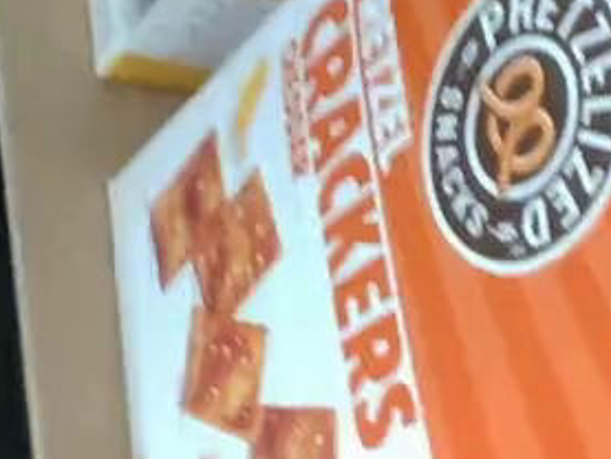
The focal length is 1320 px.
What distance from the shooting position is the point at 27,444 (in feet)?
1.19

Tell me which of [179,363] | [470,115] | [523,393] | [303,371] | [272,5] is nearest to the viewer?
[523,393]

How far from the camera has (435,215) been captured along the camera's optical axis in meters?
0.26

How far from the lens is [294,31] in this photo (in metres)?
0.31

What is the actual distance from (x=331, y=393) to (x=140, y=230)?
11.1cm

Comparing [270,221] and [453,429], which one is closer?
[453,429]

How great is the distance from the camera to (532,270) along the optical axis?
0.756ft

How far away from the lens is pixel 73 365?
36.7 cm

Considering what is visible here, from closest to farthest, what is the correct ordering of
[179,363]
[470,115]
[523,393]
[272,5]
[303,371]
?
[523,393]
[470,115]
[303,371]
[179,363]
[272,5]

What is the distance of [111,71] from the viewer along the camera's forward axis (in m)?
0.41

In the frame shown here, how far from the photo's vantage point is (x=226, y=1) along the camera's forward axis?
1.236ft

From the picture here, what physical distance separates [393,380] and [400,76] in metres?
0.06

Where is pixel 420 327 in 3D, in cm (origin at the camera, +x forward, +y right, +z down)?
(25.6, 2.2, 1.9)

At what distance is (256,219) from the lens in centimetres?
31.4

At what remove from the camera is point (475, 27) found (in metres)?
0.25

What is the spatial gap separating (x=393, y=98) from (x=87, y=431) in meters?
0.14

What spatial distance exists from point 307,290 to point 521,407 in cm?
7.5

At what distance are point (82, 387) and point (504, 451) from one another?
164 millimetres

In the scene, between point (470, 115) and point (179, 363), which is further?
point (179, 363)

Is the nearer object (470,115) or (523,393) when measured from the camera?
(523,393)

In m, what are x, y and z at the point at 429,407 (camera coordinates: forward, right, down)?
(0.251, 0.024, 0.034)

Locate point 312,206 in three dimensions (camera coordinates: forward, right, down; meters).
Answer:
(0.293, 0.001, -0.005)

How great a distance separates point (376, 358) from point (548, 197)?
57 millimetres
